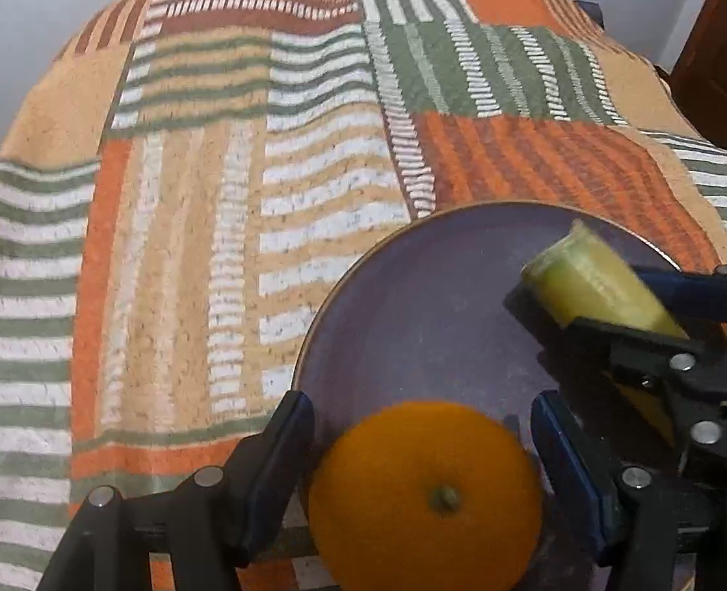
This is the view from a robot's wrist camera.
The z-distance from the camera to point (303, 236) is 18.9cm.
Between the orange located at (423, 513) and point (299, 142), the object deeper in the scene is point (299, 142).
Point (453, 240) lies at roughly 16.8cm from the camera.
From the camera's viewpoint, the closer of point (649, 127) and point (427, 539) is point (427, 539).
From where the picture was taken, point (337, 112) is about 22.6cm away.
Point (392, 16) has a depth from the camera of 28.7cm.
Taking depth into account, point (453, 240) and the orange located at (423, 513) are 11.7cm apart.
